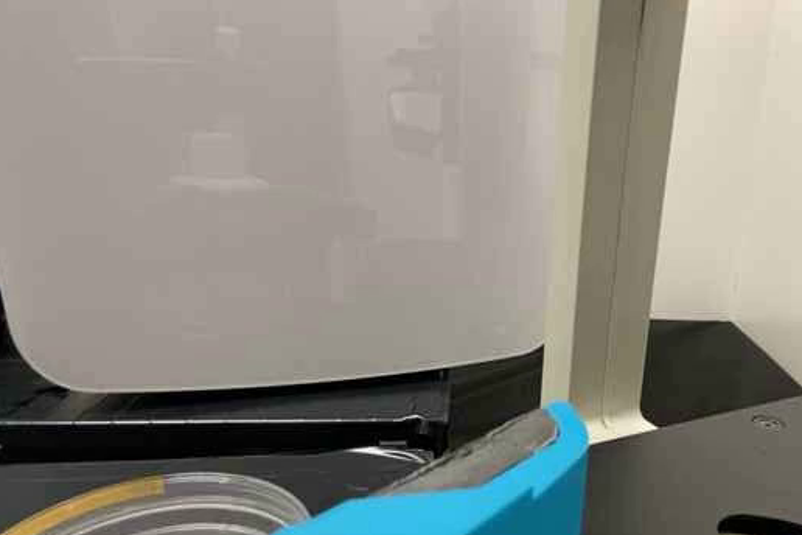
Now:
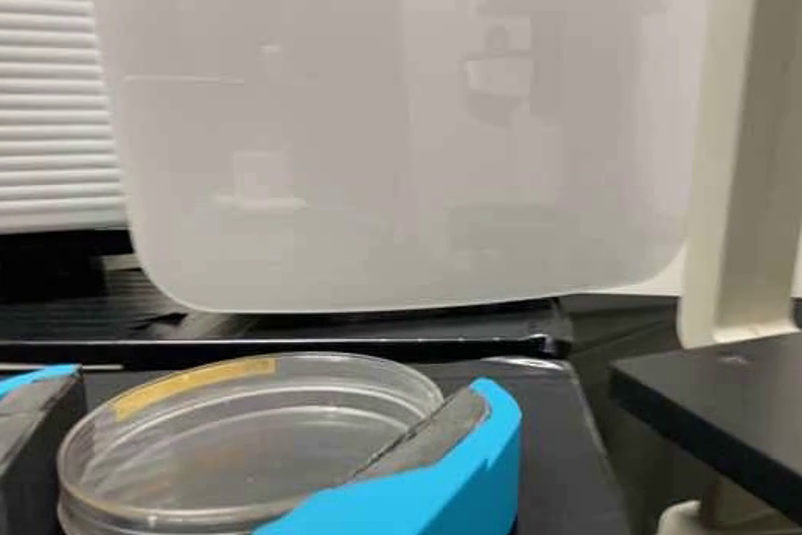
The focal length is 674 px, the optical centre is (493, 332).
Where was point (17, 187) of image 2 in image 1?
out of view
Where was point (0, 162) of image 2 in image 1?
out of view
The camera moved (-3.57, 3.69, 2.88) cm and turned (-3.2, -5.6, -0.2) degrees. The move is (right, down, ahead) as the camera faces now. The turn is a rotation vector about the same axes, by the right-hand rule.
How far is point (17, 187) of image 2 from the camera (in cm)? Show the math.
Match in image 1: out of view, so can't triangulate
Depth: about 35.4 cm
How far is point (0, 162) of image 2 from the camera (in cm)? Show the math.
Match in image 1: out of view, so can't triangulate
Depth: about 34.4 cm
